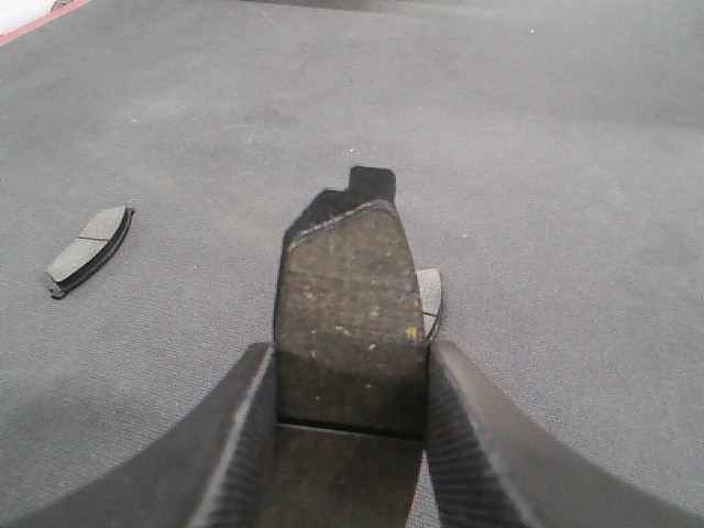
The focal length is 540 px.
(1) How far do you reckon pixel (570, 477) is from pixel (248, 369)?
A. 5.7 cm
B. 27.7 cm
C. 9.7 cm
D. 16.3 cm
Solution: A
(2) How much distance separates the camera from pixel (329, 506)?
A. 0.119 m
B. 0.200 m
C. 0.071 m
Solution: A
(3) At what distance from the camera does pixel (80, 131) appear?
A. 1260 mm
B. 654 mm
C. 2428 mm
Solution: B
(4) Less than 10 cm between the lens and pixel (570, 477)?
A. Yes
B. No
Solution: A
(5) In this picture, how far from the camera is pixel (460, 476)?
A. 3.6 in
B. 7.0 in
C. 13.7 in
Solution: A
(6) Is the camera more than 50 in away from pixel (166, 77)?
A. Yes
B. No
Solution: B
